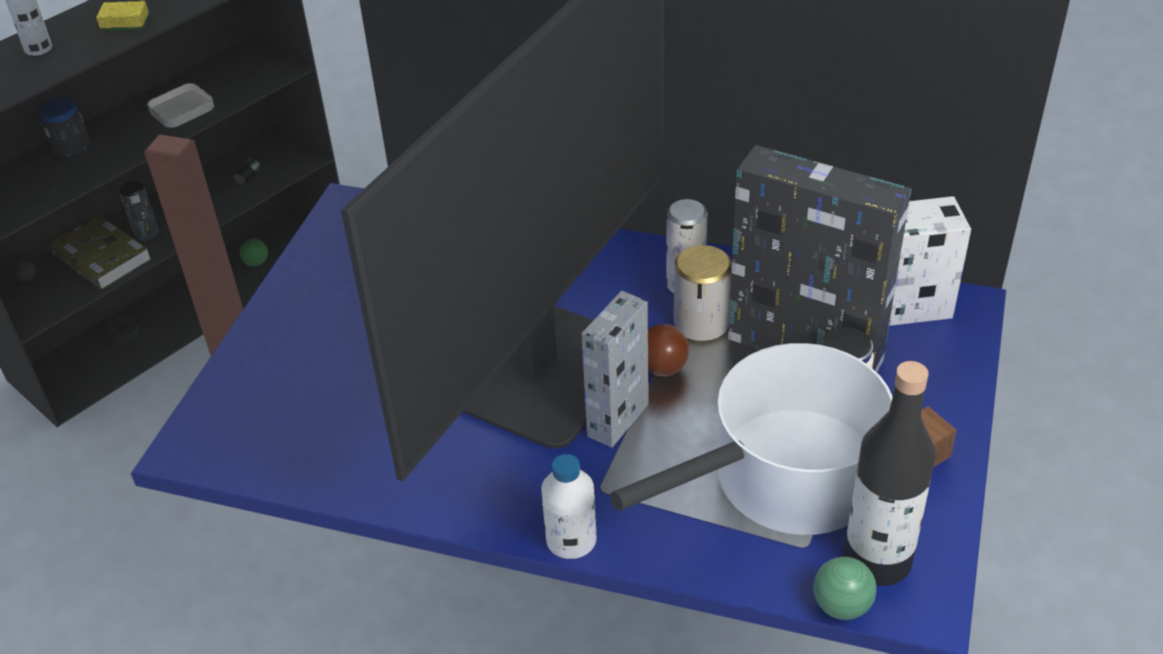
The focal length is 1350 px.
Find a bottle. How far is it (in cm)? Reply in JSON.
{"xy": [892, 482], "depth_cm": 138.0}
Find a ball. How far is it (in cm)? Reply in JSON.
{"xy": [666, 349], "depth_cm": 169.9}
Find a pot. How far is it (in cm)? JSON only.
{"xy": [788, 428], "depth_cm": 166.6}
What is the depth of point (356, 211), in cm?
123.8
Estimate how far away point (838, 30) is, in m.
1.886
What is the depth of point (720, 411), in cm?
154.2
